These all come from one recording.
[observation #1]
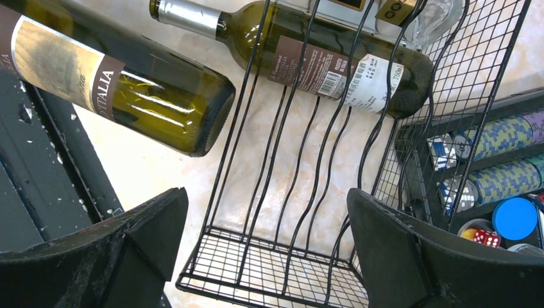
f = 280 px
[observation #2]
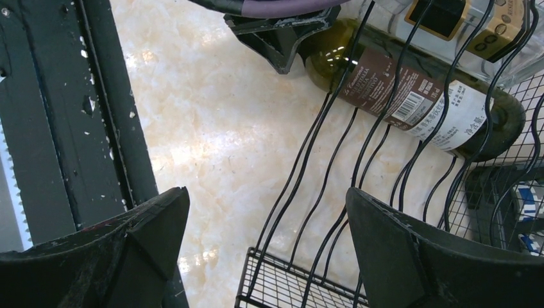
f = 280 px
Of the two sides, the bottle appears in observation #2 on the right.
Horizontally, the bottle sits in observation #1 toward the left.
